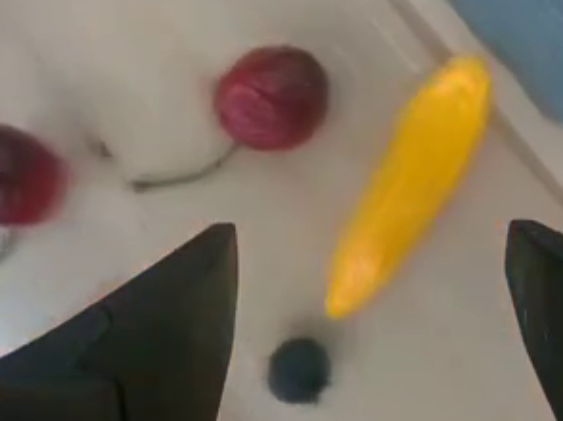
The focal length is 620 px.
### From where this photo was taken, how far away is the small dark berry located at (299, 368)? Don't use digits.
fourteen centimetres

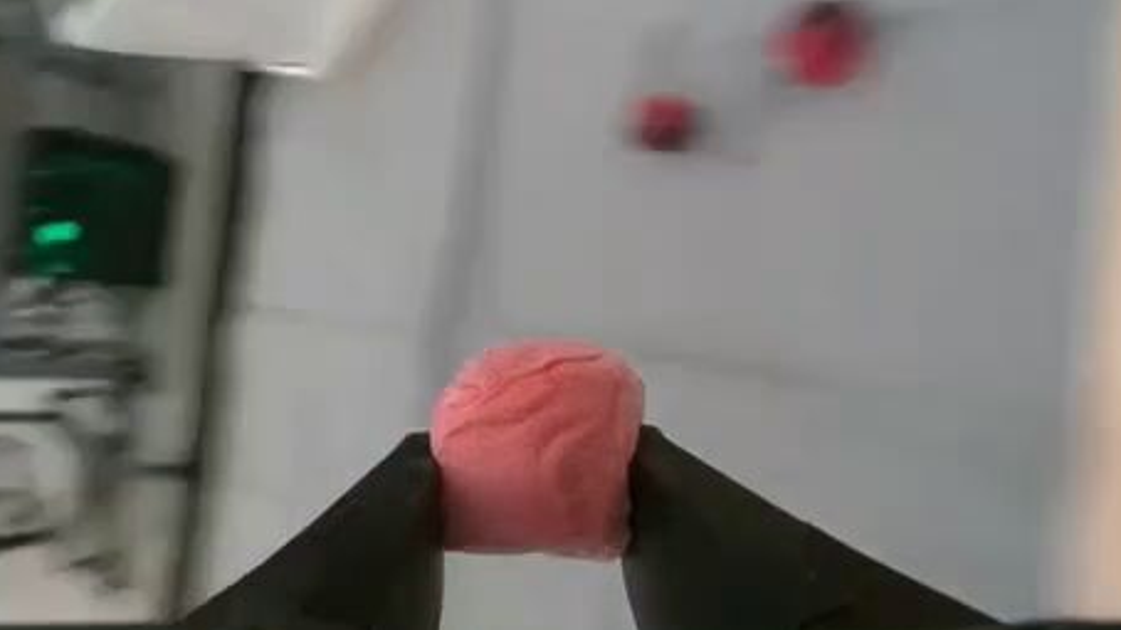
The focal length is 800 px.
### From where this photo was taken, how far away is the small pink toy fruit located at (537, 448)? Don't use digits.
ten centimetres

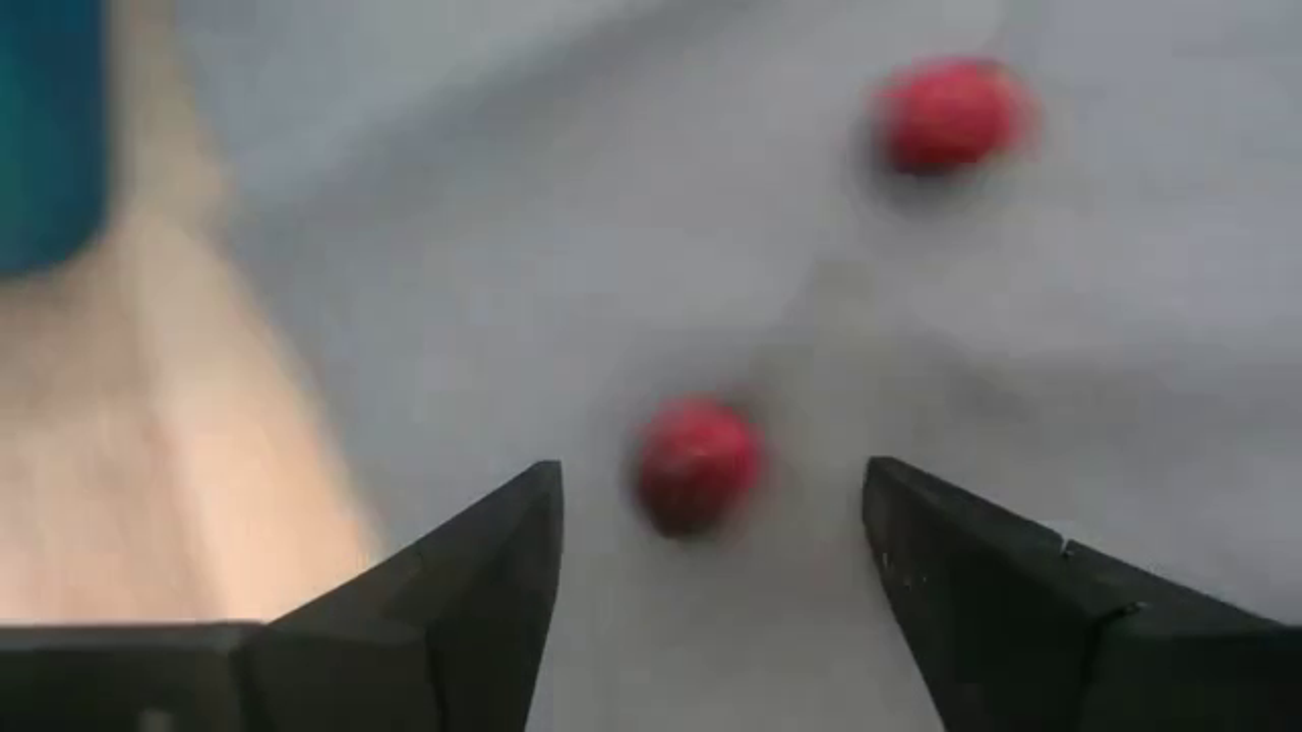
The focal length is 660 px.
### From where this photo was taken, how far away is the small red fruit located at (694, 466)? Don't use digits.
eleven centimetres

